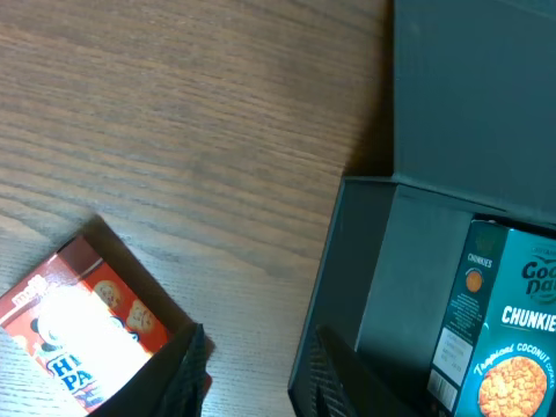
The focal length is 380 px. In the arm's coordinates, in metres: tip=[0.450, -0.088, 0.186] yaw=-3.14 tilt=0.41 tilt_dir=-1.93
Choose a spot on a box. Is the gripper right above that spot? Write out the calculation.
Box: pixel (524, 271)
Going straight down, the gripper lands at: (214, 233)
Offset right in the image ≈ 0.223 m
Offset up in the image ≈ -0.023 m
Image right, in the arm's axes = (cos(yaw), sin(yaw)) = (cos(-3.14), sin(-3.14)) = (-1.000, -0.002)
Image up, in the arm's axes = (-sin(yaw), cos(yaw)) = (0.002, -1.000)
Move = offset right * image right + offset up * image up = 0.223 * (-1.000, -0.002) + (-0.023) * (0.002, -1.000) = (-0.223, 0.023) m
New position = tip + move = (0.450, -0.088) + (-0.223, 0.023) = (0.227, -0.065) m
Length of the move = sqrt((-0.223)^2 + 0.023^2) = 0.224 m
Lined up (within 0.02 m)? 0.224 >= 0.02, so no
